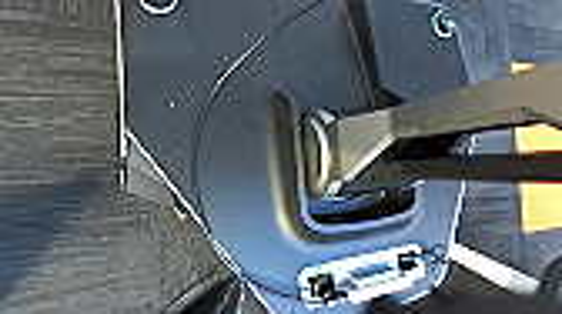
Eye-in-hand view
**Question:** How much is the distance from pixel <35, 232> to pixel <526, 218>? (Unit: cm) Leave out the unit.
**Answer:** 147.2

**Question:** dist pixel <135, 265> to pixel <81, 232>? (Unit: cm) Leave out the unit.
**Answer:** 12.8

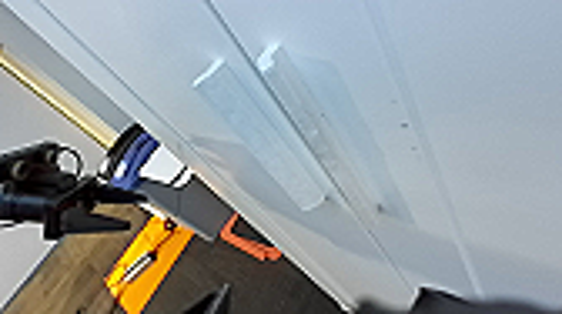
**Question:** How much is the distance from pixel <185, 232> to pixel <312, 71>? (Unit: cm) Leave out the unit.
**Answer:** 189.1

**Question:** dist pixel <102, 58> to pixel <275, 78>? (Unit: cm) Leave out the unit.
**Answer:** 30.6

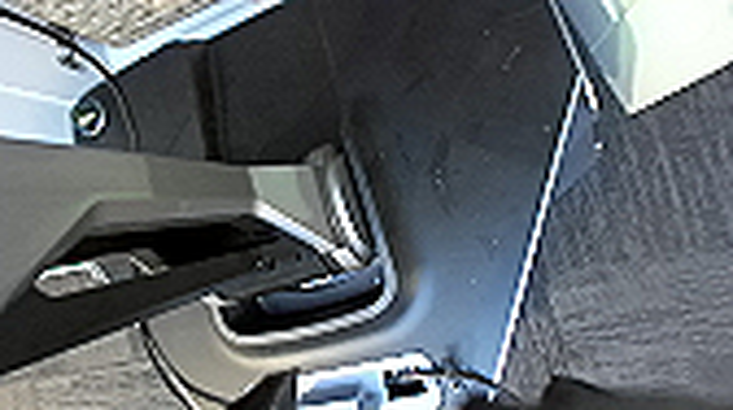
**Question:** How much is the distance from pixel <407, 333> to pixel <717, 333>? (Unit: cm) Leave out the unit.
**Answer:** 52.4

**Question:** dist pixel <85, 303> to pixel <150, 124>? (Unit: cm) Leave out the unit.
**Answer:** 43.8

